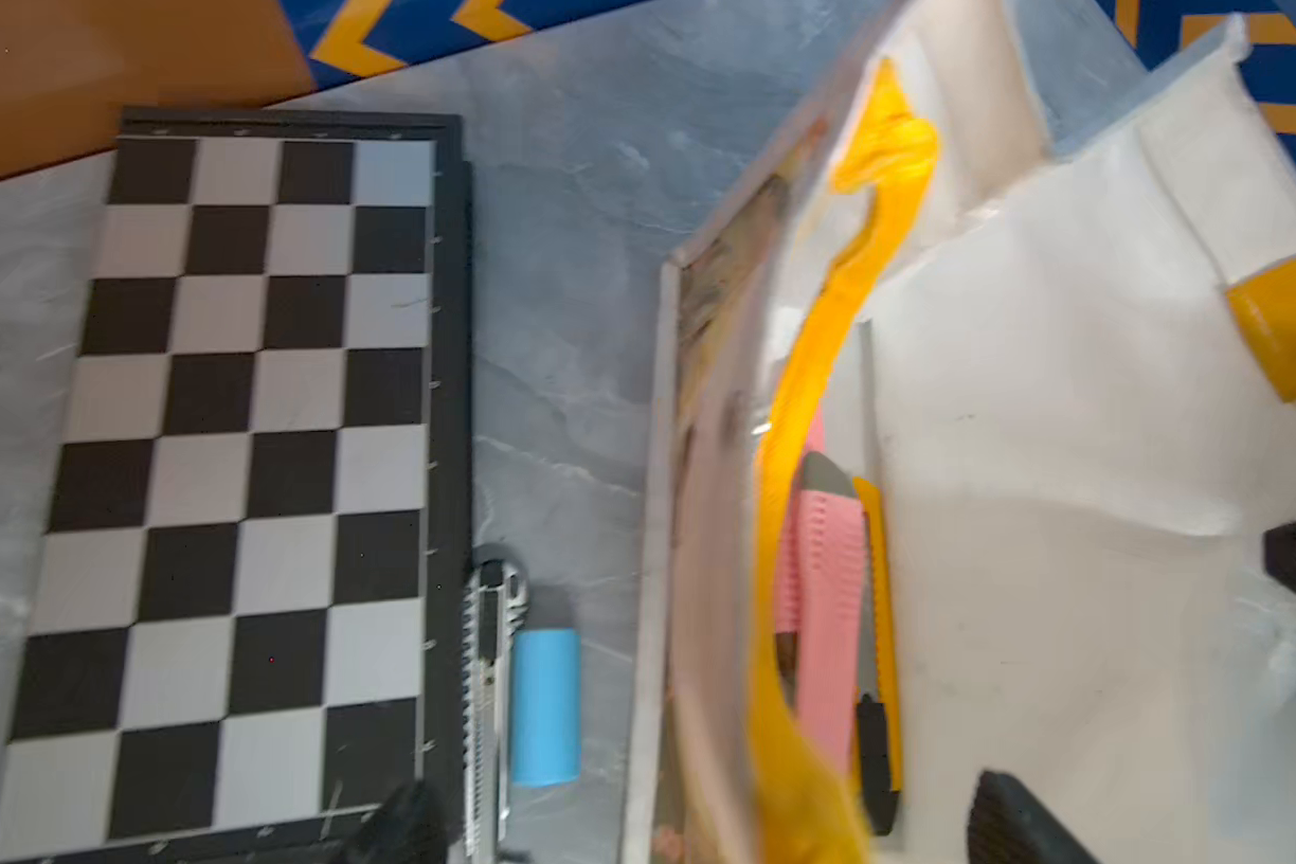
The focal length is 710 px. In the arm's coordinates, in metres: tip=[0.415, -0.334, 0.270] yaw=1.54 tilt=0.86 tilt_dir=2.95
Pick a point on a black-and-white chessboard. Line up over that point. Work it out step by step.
Black-and-white chessboard: pixel (235, 695)
Where the gripper would land: (614, 745)
Gap right in the picture ≈ -0.146 m
Gap up in the picture ≈ 0.020 m
Picture right, in the arm's axes = (cos(yaw), sin(yaw)) = (cos(1.54), sin(1.54)) = (0.031, 1.000)
Picture up, in the arm's axes = (-sin(yaw), cos(yaw)) = (-1.000, 0.031)
Move = gap right * picture right + gap up * picture up = -0.146 * (0.031, 1.000) + 0.020 * (-1.000, 0.031) = (-0.025, -0.145) m
New position = tip + move = (0.415, -0.334) + (-0.025, -0.145) = (0.390, -0.479) m
Length of the move = sqrt((-0.025)^2 + (-0.145)^2) = 0.147 m
Already lined up (within 0.02 m)? 0.147 >= 0.02, so no
